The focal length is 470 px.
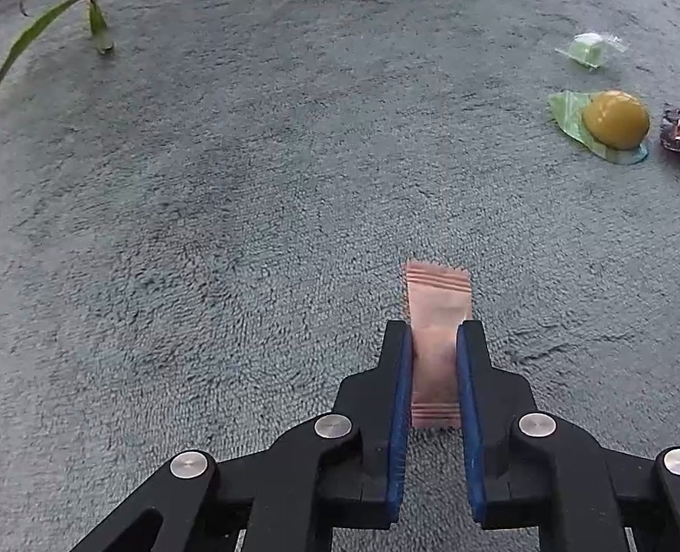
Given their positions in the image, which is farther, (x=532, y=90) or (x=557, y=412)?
(x=532, y=90)

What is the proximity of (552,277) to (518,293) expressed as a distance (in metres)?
0.014

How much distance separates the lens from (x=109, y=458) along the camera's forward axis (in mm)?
120

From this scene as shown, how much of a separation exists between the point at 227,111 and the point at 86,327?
0.104 meters

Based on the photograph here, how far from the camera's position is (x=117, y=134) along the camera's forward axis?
0.182 meters

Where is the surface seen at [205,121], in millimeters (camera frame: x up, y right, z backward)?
(61, -58, -183)

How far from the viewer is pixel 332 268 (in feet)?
0.487

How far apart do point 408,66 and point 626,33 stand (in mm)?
153

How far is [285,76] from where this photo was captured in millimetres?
196

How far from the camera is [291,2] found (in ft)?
0.755

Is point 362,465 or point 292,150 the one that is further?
point 292,150

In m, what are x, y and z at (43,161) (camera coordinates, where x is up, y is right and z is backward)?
(0.044, -0.136, -0.178)

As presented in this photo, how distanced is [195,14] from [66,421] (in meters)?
0.215

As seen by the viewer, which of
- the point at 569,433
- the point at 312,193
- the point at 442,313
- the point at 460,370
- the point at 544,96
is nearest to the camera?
the point at 569,433

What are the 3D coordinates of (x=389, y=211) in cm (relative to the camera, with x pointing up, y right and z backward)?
(2.2, 1.7, -15.8)

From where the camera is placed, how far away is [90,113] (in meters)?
0.191

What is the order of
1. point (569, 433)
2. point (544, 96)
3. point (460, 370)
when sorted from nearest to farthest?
point (569, 433) < point (460, 370) < point (544, 96)

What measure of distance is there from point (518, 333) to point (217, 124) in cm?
13.9

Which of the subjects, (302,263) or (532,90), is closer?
(302,263)

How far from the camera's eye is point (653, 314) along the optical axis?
5.23 inches

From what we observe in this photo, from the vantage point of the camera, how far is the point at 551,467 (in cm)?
6.9

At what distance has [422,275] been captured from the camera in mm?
138

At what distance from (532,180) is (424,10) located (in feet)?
0.420
